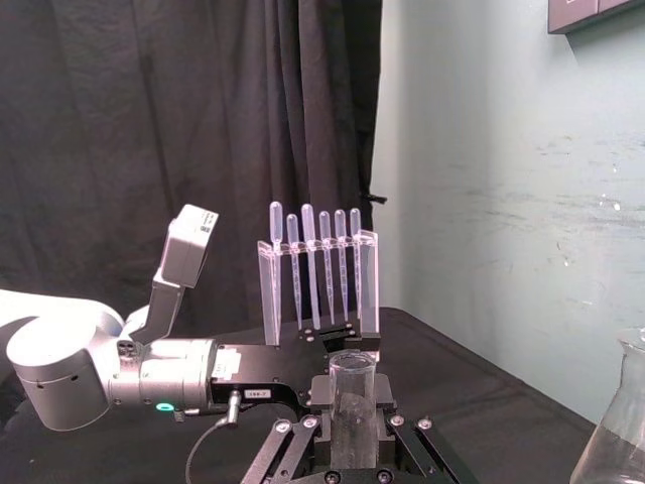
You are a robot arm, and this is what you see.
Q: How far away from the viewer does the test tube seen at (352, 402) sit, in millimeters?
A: 145 millimetres
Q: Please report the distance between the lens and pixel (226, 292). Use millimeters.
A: 1175 millimetres
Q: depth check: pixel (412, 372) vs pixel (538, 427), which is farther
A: Pixel (412, 372)
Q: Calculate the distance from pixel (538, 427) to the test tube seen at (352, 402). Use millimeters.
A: 371 millimetres
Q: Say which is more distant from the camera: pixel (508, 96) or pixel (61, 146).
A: Pixel (61, 146)
